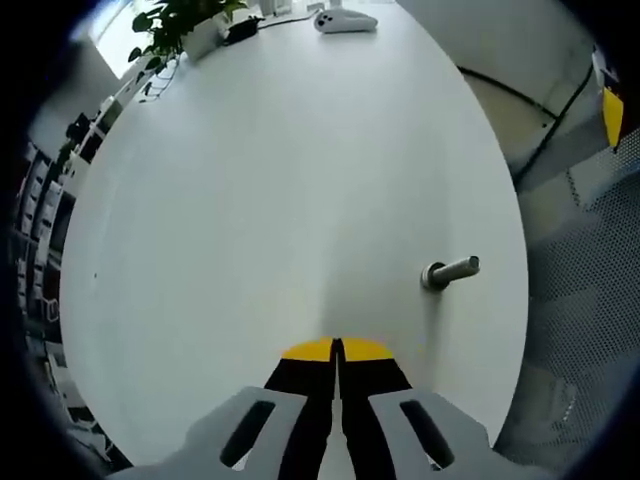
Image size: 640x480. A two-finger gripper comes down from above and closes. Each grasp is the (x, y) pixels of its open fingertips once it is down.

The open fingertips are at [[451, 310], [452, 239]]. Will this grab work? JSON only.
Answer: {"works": true}

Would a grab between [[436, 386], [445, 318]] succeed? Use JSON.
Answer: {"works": false, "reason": "misses"}

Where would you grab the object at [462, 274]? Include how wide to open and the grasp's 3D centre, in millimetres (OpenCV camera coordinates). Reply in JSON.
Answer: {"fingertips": [[446, 247], [460, 297]], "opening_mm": 32, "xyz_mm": [73, 17, 111]}

